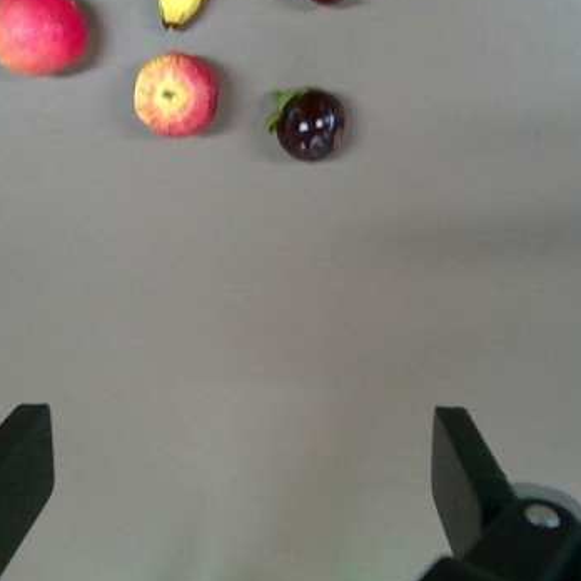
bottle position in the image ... Can't see any bottle.
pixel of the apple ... column 176, row 95
